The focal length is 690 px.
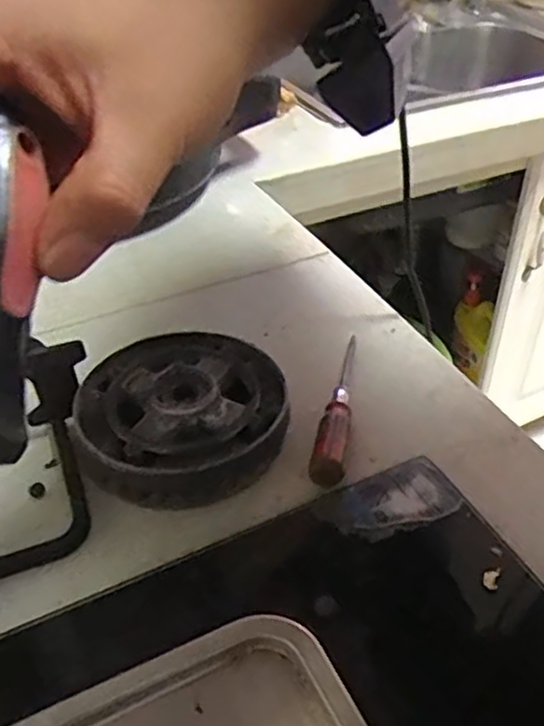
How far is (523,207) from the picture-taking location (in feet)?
3.27

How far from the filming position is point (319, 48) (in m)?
0.30

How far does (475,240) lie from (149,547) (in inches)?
43.81

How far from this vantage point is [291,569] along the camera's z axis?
57.2 centimetres

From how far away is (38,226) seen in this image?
0.673 feet

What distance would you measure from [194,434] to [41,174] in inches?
8.37

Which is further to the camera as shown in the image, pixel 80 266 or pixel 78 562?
pixel 78 562

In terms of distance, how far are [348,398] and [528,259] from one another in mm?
704

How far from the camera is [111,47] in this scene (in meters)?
0.21

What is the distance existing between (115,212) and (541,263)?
38.03 inches

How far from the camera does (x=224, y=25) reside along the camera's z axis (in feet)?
0.80

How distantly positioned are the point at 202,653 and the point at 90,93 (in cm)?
24.2

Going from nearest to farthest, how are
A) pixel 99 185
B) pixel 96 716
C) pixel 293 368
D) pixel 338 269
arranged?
pixel 99 185 → pixel 96 716 → pixel 293 368 → pixel 338 269

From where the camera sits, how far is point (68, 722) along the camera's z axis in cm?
29.9

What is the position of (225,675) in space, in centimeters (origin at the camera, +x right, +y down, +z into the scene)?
(-2.1, 14.6, 31.5)

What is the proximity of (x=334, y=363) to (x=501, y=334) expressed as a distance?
72.0 cm

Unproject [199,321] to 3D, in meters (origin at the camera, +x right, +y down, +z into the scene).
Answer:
(-0.052, -0.029, 0.530)

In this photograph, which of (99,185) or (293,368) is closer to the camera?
(99,185)

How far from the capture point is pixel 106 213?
8.06 inches

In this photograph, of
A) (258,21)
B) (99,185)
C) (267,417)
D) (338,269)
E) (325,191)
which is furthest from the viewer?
(325,191)

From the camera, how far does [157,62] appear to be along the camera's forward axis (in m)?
0.22

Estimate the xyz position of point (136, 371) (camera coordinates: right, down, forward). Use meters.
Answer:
(-0.084, 0.007, 0.447)
